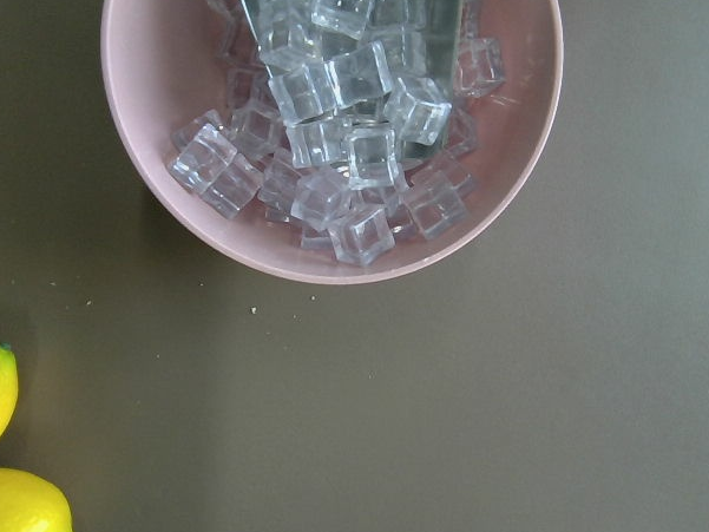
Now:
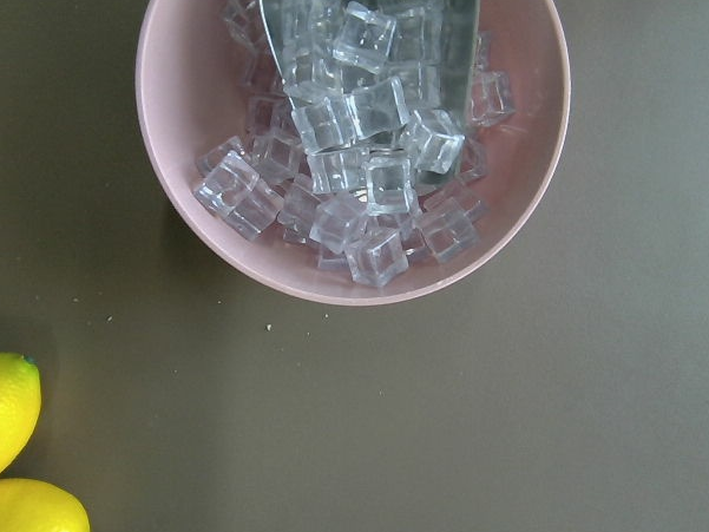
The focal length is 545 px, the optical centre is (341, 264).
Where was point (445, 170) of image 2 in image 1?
[432, 141]
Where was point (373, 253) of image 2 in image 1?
[356, 229]
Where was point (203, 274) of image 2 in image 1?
[184, 256]
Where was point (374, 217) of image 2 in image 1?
[358, 192]
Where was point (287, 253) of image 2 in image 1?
[269, 232]
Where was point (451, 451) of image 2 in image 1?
[443, 435]
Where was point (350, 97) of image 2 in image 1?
[330, 63]
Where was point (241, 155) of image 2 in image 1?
[218, 129]
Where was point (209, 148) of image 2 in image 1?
[185, 122]
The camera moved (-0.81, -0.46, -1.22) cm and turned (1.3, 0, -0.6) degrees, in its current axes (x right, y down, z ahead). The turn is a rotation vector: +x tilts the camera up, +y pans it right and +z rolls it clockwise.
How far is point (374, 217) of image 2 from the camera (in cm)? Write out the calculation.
Match in image 1: (358, 192)
Lens distortion: small
Without the rotation = (358, 192) rotated by (-1.3, 0, 0.6) degrees = (359, 205)
Shift in x = 359 - 374 = -15 px
Pixels from centre = 359 - 341 = 18 px
Depth = (focal length × move right - pixels from centre × move ahead) / shift = (545 × (-0.81) - 18 × (-1.22)) / (-15) = (-441.45 - (-21.96)) / (-15) = -419.49 / (-15) = 28.0 cm
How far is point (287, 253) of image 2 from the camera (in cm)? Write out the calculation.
Match in image 1: (269, 232)
Lens distortion: small
Without the rotation = (269, 232) rotated by (-1.3, 0, 0.6) degrees = (269, 244)
Shift in x = 269 - 287 = -18 px
Pixels from centre = 269 - 341 = -72 px
Depth = (focal length × move right - pixels from centre × move ahead) / shift = (545 × (-0.81) - (-72) × (-1.22)) / (-18) = (-441.45 - 87.84) / (-18) = -529.29 / (-18) = 29.4 cm
